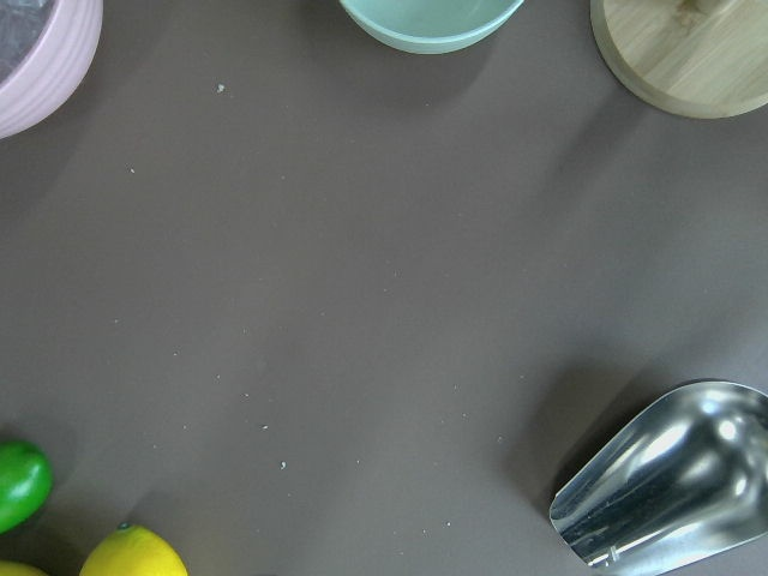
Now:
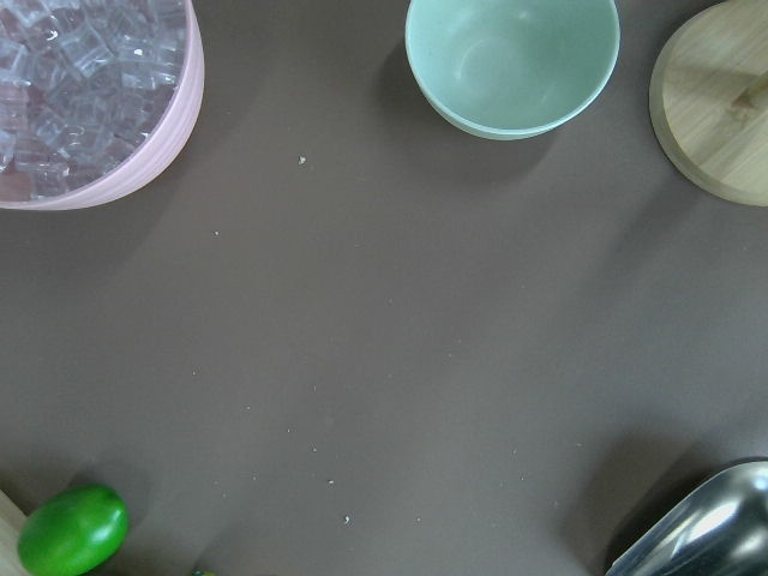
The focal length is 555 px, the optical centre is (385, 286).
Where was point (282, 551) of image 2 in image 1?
[217, 500]
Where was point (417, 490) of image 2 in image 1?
[355, 431]
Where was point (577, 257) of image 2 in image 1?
[517, 180]
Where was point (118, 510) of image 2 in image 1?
[37, 465]
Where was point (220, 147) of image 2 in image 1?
[131, 77]
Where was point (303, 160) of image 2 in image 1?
[221, 88]
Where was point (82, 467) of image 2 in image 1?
[3, 424]
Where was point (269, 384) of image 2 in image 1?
[196, 329]
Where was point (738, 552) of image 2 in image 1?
[687, 478]
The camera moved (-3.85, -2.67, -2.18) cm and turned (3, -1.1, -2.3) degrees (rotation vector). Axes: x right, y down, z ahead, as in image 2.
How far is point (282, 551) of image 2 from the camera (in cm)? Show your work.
Match in image 1: (217, 500)
Lens distortion: small
Without the rotation = (217, 500) rotated by (-3, 1.1, 2.3) degrees = (216, 526)
Disparity in x = 216 - 282 = -66 px
Pixels from centre = 216 - 385 = -169 px
Depth = (focal length * move right - pixels from centre * move ahead) / disparity = (555 * (-3.85) - (-169) * (-2.18)) / (-66) = (-2136.75 - 368.42) / (-66) = -2505.17 / (-66) = 38.0 cm
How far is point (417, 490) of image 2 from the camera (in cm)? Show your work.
Match in image 1: (355, 431)
Lens distortion: small
Without the rotation = (355, 431) rotated by (-3, 1.1, 2.3) degrees = (359, 461)
Disparity in x = 359 - 417 = -58 px
Pixels from centre = 359 - 385 = -26 px
Depth = (focal length * move right - pixels from centre * move ahead) / disparity = (555 * (-3.85) - (-26) * (-2.18)) / (-58) = (-2136.75 - 56.68) / (-58) = -2193.43 / (-58) = 37.8 cm
